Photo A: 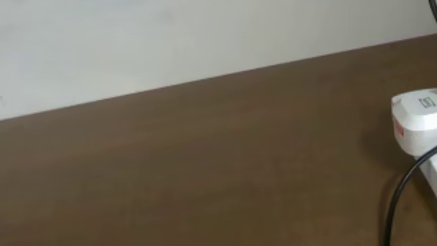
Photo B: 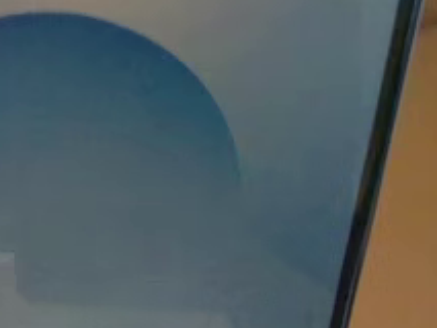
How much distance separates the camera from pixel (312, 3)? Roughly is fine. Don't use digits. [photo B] Three inches.
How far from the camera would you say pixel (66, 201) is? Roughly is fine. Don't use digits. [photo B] Three inches.
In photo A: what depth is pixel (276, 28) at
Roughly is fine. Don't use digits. Twenty-four inches.
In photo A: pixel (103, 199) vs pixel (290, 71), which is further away Pixel (290, 71).
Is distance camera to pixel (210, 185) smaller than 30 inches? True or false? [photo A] True.
